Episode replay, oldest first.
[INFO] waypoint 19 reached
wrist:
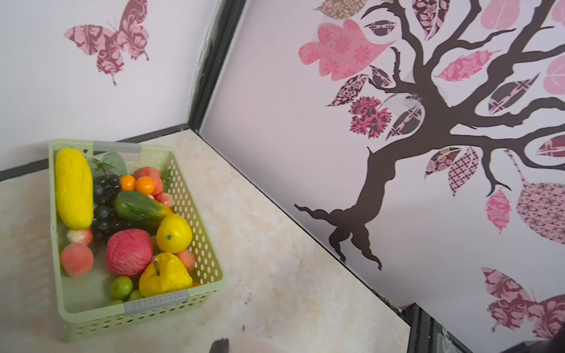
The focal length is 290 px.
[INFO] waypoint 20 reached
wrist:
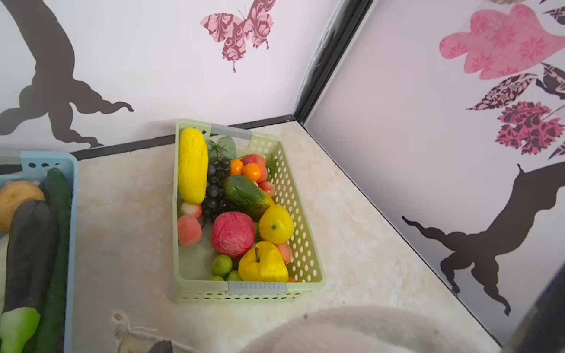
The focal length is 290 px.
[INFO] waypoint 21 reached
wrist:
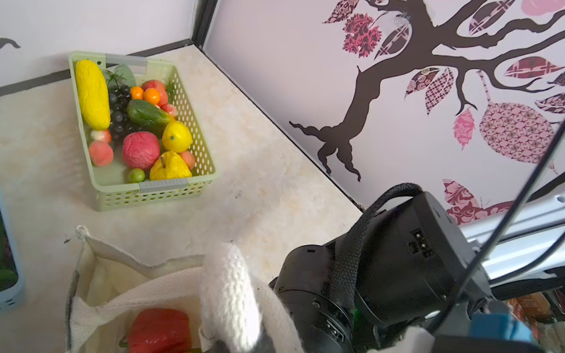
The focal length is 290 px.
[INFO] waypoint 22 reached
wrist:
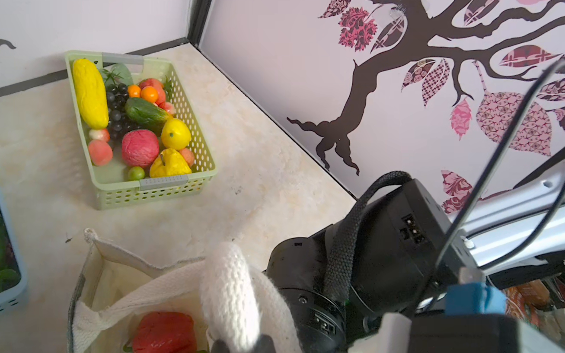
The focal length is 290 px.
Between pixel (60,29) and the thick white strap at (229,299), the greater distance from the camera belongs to pixel (60,29).
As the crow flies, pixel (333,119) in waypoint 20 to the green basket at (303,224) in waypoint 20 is 43.2 centimeters.
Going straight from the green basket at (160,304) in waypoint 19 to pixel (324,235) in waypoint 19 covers 52.0 centimeters.
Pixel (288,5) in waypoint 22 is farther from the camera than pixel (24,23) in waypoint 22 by 26.3 centimeters.
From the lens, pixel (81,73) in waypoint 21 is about 46.5 centimeters away.
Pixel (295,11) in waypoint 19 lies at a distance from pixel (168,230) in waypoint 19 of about 52.4 centimeters.
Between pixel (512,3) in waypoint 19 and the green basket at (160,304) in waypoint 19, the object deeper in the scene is pixel (512,3) in waypoint 19.
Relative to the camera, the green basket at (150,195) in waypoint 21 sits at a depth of 46.7 centimeters.
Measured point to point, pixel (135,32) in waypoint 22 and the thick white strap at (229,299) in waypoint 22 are 81.1 centimeters apart.
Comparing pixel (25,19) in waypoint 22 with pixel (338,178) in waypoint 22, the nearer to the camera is pixel (25,19) in waypoint 22.
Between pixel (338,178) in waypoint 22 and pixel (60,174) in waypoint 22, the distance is 69.7 centimeters.
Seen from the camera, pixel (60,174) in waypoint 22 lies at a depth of 44.0 centimeters.
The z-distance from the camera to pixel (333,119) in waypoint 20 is 83.0 centimeters.
